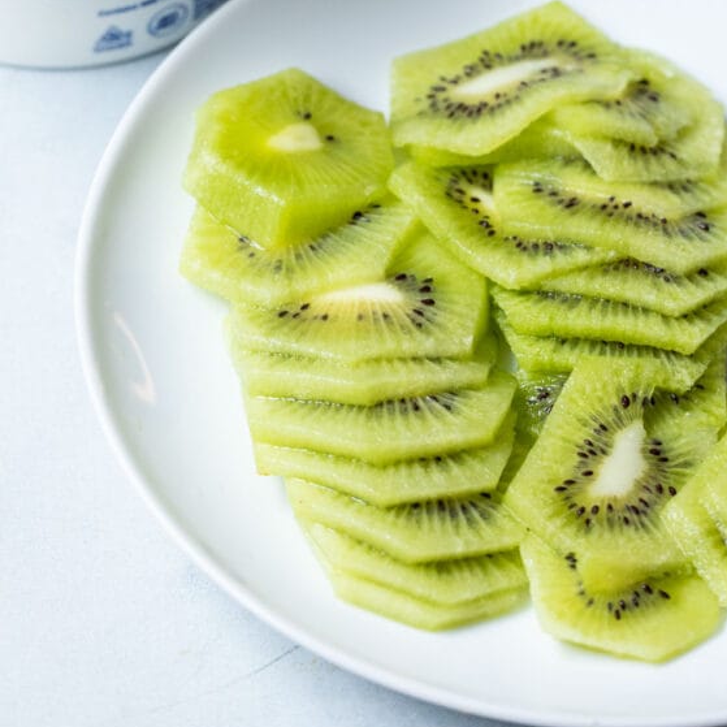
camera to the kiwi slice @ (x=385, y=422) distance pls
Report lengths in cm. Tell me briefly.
The kiwi slice @ (x=385, y=422) has a depth from the camera of 44.0 cm.
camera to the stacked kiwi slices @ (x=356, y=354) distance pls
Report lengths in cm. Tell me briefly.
The stacked kiwi slices @ (x=356, y=354) has a depth from the camera of 44.3 cm.
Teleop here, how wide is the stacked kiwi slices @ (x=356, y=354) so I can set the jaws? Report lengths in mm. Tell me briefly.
A grasp on the stacked kiwi slices @ (x=356, y=354) requires a jaw opening of about 44 mm.
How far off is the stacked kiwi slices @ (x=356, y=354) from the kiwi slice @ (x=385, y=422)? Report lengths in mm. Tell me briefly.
The straight-line distance between the kiwi slice @ (x=385, y=422) and the stacked kiwi slices @ (x=356, y=354) is 12 mm.
